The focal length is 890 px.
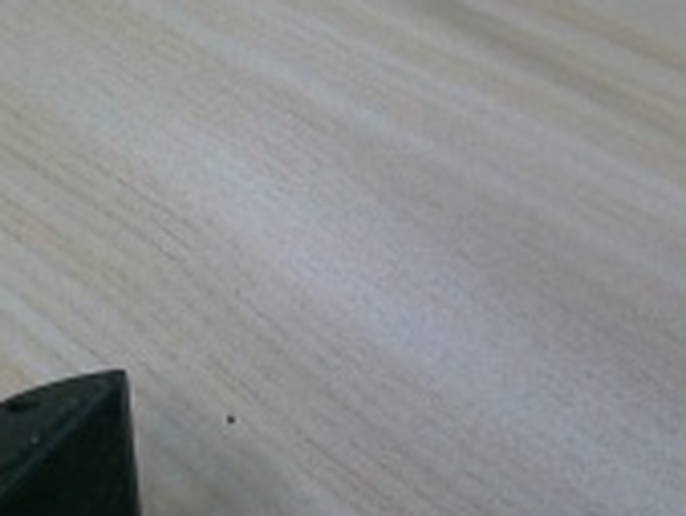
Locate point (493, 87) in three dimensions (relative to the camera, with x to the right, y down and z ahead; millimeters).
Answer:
(22, -25, 130)

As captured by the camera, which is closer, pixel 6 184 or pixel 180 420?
pixel 180 420

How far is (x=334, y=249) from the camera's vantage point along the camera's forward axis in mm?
118

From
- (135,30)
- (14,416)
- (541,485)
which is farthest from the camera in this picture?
(135,30)

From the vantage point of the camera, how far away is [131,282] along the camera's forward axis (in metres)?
0.119

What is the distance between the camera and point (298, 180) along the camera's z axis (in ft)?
0.410

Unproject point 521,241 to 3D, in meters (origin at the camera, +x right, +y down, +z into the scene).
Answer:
(0.024, -0.002, 0.115)

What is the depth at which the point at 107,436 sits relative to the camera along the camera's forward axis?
79 mm

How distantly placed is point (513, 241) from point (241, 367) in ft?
0.126

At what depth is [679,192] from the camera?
11.6 centimetres

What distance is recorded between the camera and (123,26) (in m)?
0.145

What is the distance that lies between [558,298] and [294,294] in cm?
3.4

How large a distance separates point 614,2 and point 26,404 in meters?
0.104

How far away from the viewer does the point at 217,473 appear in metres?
0.104

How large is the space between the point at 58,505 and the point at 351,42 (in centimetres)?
8.7

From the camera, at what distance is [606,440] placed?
99 millimetres

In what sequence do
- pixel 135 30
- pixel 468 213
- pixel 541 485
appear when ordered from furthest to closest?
pixel 135 30 > pixel 468 213 > pixel 541 485

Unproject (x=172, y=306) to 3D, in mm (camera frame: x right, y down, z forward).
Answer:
(-21, 6, 117)

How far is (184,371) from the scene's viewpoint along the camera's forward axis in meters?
0.111

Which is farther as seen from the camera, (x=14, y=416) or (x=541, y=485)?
(x=541, y=485)

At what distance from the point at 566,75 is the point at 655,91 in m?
0.013

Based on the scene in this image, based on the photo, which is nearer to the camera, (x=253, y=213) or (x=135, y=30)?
(x=253, y=213)
